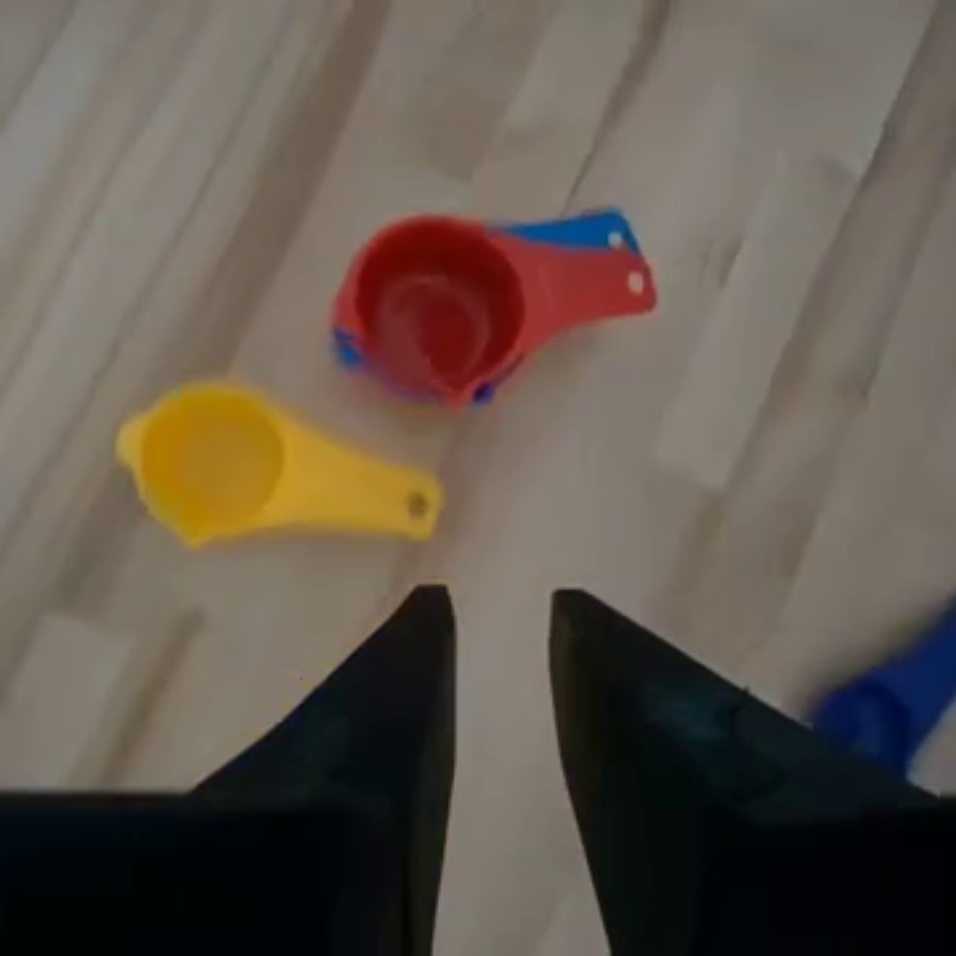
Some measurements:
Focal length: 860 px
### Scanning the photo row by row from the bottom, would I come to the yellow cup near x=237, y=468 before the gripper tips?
Nope.

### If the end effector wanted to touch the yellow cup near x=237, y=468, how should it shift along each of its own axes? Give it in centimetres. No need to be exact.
Move 10 cm left, 7 cm down and 27 cm forward.

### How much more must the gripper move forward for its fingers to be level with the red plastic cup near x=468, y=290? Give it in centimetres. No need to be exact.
About 29 cm along the axis.

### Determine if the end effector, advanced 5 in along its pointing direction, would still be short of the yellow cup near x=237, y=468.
yep

